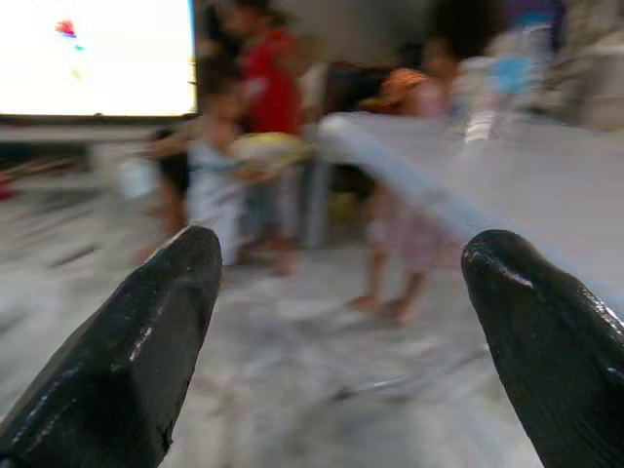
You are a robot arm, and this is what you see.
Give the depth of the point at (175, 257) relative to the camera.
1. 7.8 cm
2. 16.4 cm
1
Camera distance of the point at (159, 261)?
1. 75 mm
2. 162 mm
1
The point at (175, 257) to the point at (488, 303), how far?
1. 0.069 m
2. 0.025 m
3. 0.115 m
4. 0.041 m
1
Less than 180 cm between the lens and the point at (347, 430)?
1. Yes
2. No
1
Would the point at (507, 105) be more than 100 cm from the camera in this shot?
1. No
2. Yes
1
